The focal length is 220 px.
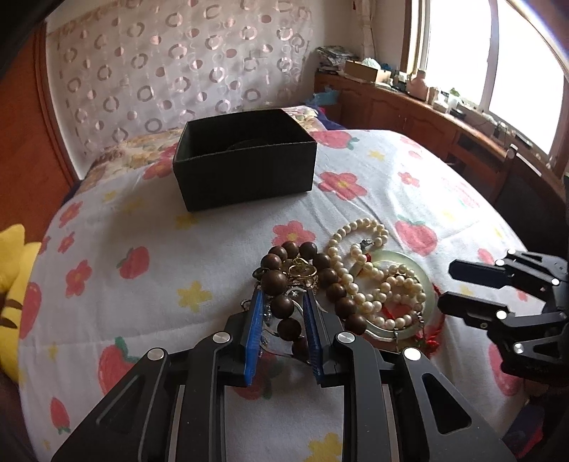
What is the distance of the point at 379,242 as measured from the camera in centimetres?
17.6

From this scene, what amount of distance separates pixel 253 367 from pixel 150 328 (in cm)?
9.8

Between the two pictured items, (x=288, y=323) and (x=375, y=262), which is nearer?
(x=288, y=323)

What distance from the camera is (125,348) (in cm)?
11.2

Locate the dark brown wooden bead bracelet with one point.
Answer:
[285,281]

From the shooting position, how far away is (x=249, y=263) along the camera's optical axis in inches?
6.48

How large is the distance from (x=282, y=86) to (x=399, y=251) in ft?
6.91

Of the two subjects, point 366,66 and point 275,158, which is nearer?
point 275,158

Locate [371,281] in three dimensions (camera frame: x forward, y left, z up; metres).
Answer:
(0.154, -0.065, -0.030)

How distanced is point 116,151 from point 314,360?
1316mm

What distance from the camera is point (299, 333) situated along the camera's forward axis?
4.58 inches

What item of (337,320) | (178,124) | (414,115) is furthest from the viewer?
(178,124)

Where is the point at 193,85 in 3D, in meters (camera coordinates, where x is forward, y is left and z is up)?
(1.397, 0.768, 1.329)

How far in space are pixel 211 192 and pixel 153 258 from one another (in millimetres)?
79

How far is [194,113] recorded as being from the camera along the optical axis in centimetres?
158.8

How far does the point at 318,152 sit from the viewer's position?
28.7 cm

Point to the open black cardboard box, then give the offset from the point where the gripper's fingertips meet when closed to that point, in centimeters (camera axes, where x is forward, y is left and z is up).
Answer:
[245, 160], offset (4.4, 3.2, 10.4)

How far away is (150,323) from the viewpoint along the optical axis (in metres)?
0.13

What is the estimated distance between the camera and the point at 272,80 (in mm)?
1611
